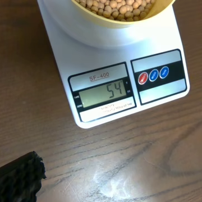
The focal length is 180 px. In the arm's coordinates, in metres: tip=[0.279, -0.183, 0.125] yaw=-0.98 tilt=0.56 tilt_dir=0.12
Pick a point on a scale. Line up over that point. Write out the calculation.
Scale: pixel (114, 56)
Where the gripper would land: (96, 132)
Error right in the picture: about 0.017 m
Error up in the picture: about 0.088 m
Picture right, in the arm's axes = (cos(yaw), sin(yaw)) = (cos(-0.98), sin(-0.98)) = (0.557, -0.830)
Picture up, in the arm's axes = (-sin(yaw), cos(yaw)) = (0.830, 0.557)
Move = error right * picture right + error up * picture up = 0.017 * (0.557, -0.830) + 0.088 * (0.830, 0.557) = (0.083, 0.035) m
New position = tip + move = (0.279, -0.183) + (0.083, 0.035) = (0.362, -0.148) m
Length of the move = sqrt(0.083^2 + 0.035^2) = 0.090 m
Lined up before the move (within 0.02 m)? 0.090 >= 0.02, so no
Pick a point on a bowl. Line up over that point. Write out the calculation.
Bowl: pixel (119, 10)
Where the gripper would land: (96, 132)
Error right in the picture: about 0.015 m
Error up in the picture: about 0.125 m
Picture right, in the arm's axes = (cos(yaw), sin(yaw)) = (cos(-0.98), sin(-0.98)) = (0.557, -0.830)
Picture up, in the arm's axes = (-sin(yaw), cos(yaw)) = (0.830, 0.557)
Move = error right * picture right + error up * picture up = 0.015 * (0.557, -0.830) + 0.125 * (0.830, 0.557) = (0.112, 0.057) m
New position = tip + move = (0.279, -0.183) + (0.112, 0.057) = (0.391, -0.126) m
Length of the move = sqrt(0.112^2 + 0.057^2) = 0.126 m
Lined up before the move (within 0.02 m)? 0.126 >= 0.02, so no
